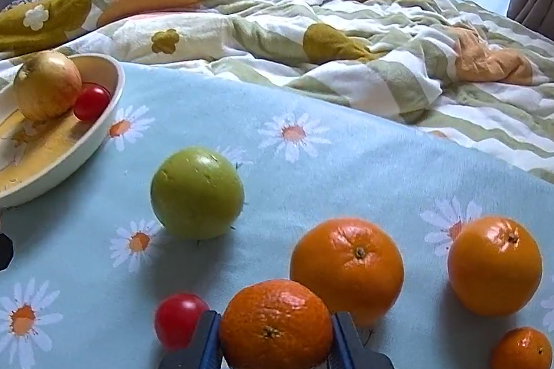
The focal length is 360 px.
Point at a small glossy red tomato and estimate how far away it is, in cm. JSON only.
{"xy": [177, 314], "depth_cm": 17.4}
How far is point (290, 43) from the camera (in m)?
0.642
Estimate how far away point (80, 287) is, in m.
0.211
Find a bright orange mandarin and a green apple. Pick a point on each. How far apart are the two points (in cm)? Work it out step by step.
Bright orange mandarin: at (276, 333), depth: about 10.0 cm
Green apple: at (197, 194), depth: about 19.2 cm
Offset across the image: about 6.4 cm
Depth offset = 19.2 - 10.0 = 9.2 cm
Distance = sqrt(offset across the image^2 + depth offset^2) = sqrt(6.4^2 + 9.2^2) = 11.2 cm
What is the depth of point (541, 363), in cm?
14.3
